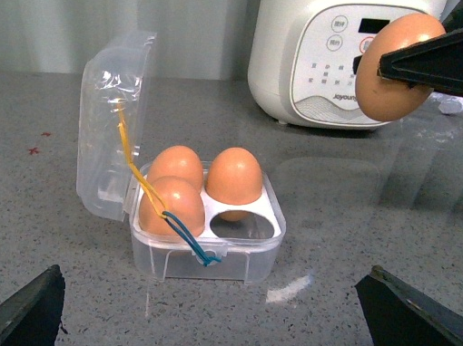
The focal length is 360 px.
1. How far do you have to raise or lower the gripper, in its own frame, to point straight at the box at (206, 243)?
It's 0.058m down.
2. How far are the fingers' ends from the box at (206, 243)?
The box at (206, 243) is 0.112m away.
